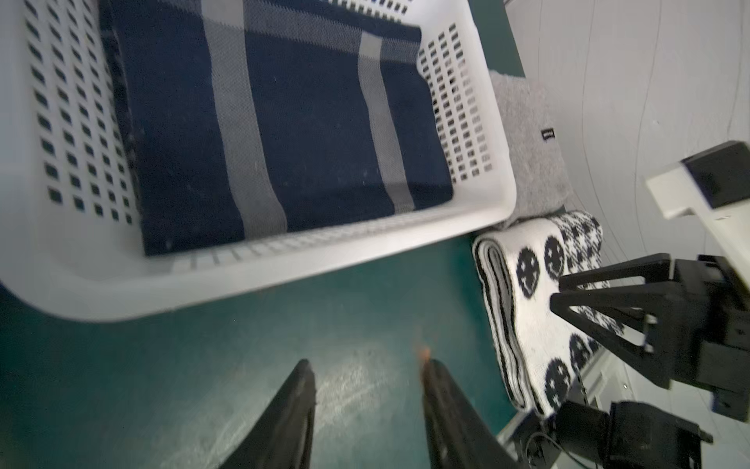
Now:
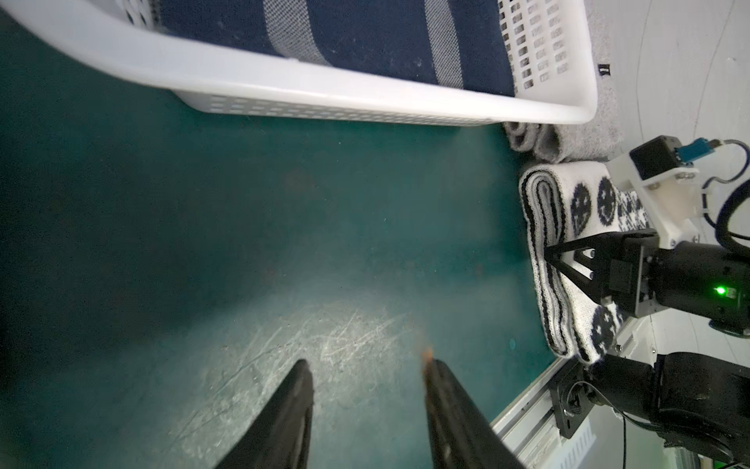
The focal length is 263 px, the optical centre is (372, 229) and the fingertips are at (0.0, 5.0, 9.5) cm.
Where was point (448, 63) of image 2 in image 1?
[392, 166]
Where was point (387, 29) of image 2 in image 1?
[335, 150]
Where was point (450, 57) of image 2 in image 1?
[394, 160]
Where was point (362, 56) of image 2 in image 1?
[311, 179]
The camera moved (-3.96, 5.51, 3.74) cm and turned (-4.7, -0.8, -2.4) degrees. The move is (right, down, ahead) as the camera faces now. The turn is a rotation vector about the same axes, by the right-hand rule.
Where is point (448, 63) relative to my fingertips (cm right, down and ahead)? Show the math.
In image 1: (392, 166)
Lens distortion: small
With the camera's turn undone = (392, 166) rotated by (4.7, 0.8, 2.4) degrees = (399, 144)
Shift in y = 144 - 63 = 81 px
Pixels from centre = 144 - 229 = -85 px
Depth = (focal length × move down - pixels from centre × move ahead) / shift = (263 × 5.51 - (-85) × 3.74) / 81 = (1449.13 - (-317.9)) / 81 = 1767.03 / 81 = 21.8 cm
Right of the camera ≈ 6.3 cm
Down from the camera ≈ -12.9 cm
From the fingertips = (right, down, depth) - fingertips = (6.3, -12.9, 21.8) - (0.0, 5.0, 9.5) = (6.3, -17.9, 12.3) cm
Would closing now pinch that exact spot? no
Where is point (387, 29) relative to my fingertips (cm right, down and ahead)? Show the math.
In image 1: (335, 150)
Lens distortion: small
With the camera's turn undone = (335, 150) rotated by (4.7, 0.8, 2.4) degrees = (342, 125)
Shift in y = 125 - 29 = 96 px
Pixels from centre = 125 - 229 = -104 px
Depth = (focal length × move down - pixels from centre × move ahead) / shift = (263 × 5.51 - (-104) × 3.74) / 96 = (1449.13 - (-388.96)) / 96 = 1838.09 / 96 = 19.1 cm
Right of the camera ≈ 1.1 cm
Down from the camera ≈ -13.6 cm
From the fingertips = (right, down, depth) - fingertips = (1.1, -13.6, 19.1) - (0.0, 5.0, 9.5) = (1.1, -18.6, 9.6) cm
Would closing now pinch that exact spot? no
